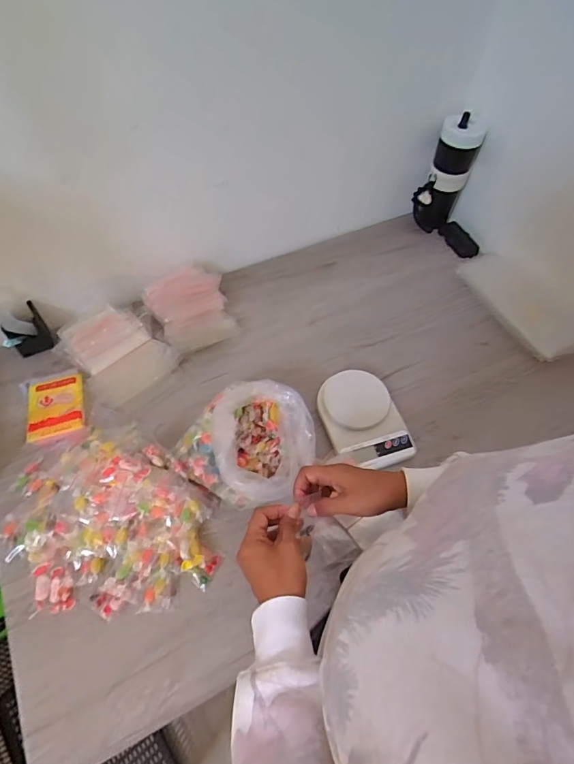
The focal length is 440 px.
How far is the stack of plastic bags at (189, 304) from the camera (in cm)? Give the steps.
Edges: (176, 271), (207, 347)
Real size ≈ 15.7 cm
Size in the image = √((207 − 176)² + (347 − 271)²) = 82 px
Depth = focal length × real size / size in the image = 440 × 15.7 / 82 = 84.2 cm
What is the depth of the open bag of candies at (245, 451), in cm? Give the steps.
Edges: (296, 391), (218, 498)
Real size ≈ 20.4 cm
Size in the image = √((296 − 218)² + (498 − 391)²) = 132 px
Depth = focal length × real size / size in the image = 440 × 20.4 / 132 = 68.0 cm
